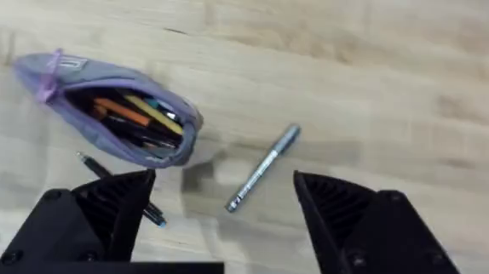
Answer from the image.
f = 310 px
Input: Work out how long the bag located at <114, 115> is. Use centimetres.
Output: Around 22.4 cm.
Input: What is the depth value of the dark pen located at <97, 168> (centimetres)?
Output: Around 40.5 cm.
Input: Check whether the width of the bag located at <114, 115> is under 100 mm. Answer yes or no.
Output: Yes.
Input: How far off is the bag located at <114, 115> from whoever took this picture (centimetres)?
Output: Around 37.8 cm.
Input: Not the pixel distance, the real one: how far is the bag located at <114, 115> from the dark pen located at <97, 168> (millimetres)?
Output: Around 78 mm.
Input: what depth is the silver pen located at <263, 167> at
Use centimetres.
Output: Around 39.7 cm.
